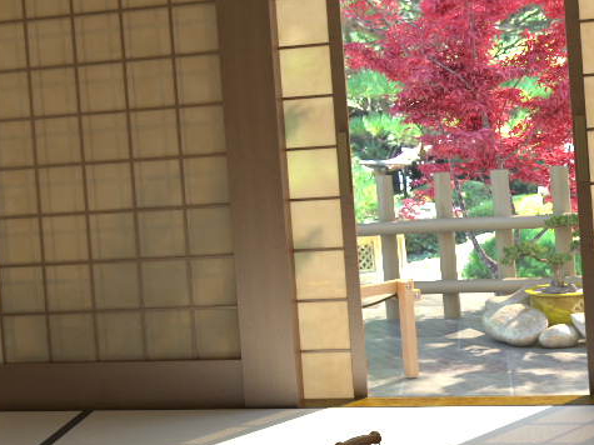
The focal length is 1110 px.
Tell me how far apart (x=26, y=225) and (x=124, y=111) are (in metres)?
0.79

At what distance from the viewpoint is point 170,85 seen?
540 centimetres

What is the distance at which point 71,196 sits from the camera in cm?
554

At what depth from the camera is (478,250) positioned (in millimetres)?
8847

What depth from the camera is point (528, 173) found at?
28.3 feet

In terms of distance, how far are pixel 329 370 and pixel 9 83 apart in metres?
2.16

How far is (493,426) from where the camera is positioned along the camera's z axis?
4.87 meters

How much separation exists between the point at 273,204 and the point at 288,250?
237 mm

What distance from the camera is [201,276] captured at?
5477 mm

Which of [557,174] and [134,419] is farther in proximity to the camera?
[557,174]

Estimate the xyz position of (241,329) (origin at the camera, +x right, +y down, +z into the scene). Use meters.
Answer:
(-0.27, 0.51, 5.38)

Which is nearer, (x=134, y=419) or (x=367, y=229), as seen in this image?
(x=134, y=419)

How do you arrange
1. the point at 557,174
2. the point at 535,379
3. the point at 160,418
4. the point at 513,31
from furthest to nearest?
1. the point at 513,31
2. the point at 557,174
3. the point at 535,379
4. the point at 160,418

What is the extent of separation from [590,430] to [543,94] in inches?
276

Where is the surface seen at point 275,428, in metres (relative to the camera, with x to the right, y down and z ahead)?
(-0.10, 0.91, 5.02)

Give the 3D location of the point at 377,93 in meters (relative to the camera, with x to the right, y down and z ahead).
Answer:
(0.82, -1.33, 11.41)

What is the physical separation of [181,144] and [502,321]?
2653 millimetres

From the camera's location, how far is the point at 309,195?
215 inches

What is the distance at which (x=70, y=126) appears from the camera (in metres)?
5.51

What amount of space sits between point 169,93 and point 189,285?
0.96 meters

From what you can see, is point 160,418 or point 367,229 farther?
point 367,229

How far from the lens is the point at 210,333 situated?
18.0ft

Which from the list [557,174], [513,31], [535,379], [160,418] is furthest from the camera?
[513,31]
